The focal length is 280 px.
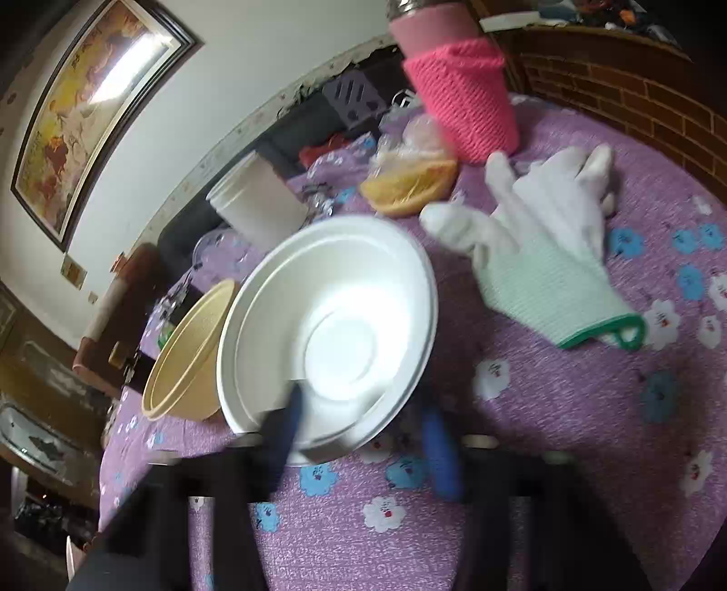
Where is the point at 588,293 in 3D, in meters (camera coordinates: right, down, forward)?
(0.098, -0.009, 0.089)

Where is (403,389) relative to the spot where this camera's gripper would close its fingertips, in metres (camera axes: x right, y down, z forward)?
(0.015, -0.010, -0.034)

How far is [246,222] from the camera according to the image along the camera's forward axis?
285 mm

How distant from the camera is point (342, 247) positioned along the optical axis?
15.6 cm

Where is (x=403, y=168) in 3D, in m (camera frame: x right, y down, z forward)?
(0.037, -0.122, 0.209)

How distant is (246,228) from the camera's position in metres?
0.290

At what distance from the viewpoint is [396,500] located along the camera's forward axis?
0.105 metres

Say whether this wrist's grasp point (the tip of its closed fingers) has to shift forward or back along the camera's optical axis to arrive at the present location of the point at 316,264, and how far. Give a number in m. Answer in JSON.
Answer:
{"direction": "forward", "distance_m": 0.039}

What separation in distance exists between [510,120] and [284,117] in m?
1.299

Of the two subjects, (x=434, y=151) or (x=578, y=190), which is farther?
(x=434, y=151)

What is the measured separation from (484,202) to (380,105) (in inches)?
8.57

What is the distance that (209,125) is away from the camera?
1090mm

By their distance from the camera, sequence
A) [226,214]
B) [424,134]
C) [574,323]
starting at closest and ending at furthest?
[574,323]
[424,134]
[226,214]

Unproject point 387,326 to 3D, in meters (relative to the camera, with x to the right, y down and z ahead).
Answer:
(0.014, 0.006, 0.137)

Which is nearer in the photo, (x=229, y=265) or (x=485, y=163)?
(x=485, y=163)

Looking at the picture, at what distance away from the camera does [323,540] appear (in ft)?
0.352

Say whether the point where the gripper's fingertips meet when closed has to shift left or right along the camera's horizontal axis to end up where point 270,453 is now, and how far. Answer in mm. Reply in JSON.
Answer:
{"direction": "left", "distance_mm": 28}

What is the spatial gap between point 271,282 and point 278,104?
1.446m

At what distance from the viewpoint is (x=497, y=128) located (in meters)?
0.166

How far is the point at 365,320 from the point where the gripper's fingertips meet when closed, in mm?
39

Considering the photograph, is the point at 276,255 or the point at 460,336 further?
the point at 276,255

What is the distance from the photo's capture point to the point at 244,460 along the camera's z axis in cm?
7.1

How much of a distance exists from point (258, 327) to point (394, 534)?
141 millimetres

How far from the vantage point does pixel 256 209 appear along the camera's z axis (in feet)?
0.910

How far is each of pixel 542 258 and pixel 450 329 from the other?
0.060 m

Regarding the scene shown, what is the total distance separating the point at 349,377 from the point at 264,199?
22.9cm

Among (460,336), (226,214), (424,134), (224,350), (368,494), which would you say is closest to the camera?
(368,494)
